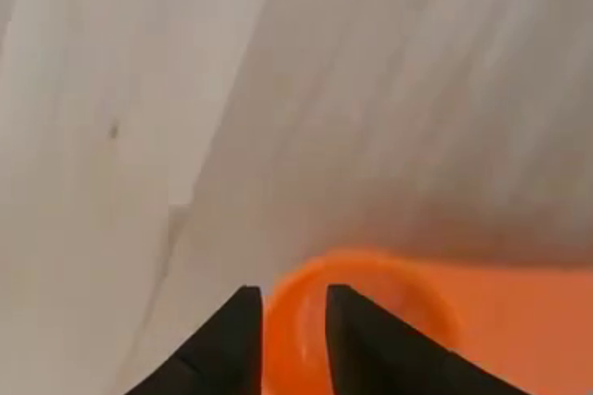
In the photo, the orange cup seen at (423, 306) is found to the right of the gripper.
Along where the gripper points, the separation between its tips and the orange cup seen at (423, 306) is 32 millimeters.
